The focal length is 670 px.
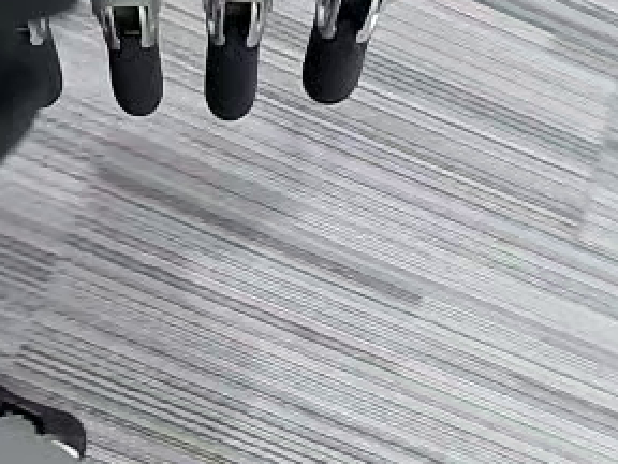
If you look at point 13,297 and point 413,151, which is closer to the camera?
point 13,297

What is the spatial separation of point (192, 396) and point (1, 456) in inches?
10.47

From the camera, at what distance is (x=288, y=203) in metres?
0.63

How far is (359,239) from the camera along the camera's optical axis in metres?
0.65

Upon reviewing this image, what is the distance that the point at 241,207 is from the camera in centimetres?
61.9

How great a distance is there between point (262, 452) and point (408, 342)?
166 mm

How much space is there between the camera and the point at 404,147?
2.227 feet

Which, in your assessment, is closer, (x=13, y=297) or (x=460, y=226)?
(x=13, y=297)

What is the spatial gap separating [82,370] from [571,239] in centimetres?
47.7

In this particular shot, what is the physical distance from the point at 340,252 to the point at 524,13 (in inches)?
12.56

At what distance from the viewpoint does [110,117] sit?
23.63 inches

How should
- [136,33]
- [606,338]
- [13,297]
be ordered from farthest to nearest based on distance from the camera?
[606,338] → [13,297] → [136,33]

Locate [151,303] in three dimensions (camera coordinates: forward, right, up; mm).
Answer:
(577, -137, -63)

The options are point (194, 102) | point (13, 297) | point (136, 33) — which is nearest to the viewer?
point (136, 33)

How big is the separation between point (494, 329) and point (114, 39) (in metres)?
0.56

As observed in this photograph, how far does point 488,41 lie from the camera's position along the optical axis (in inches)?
28.73

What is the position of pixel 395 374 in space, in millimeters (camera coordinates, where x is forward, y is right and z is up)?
(629, 76, -129)

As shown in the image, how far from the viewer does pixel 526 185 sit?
0.71m

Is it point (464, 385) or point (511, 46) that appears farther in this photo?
point (511, 46)

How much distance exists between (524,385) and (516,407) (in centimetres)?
2.2

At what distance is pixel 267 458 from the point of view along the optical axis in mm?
579

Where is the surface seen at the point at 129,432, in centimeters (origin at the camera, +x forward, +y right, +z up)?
(54.9, -15.0, -17.0)

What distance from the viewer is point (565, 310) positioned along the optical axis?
2.263ft
